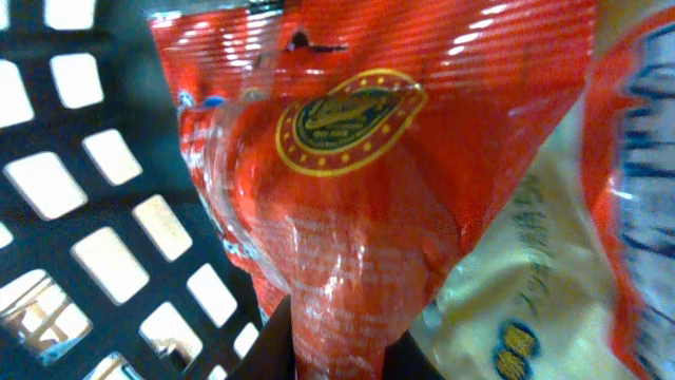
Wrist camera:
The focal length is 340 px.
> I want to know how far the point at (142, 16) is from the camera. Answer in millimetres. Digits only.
113
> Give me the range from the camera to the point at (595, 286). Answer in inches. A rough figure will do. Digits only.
3
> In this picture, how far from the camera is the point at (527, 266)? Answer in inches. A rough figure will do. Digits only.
4
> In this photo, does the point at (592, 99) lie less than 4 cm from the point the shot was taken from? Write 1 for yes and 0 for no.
0
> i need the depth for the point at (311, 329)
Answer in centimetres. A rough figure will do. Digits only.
7
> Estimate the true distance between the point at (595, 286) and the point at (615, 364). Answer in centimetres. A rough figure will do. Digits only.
2
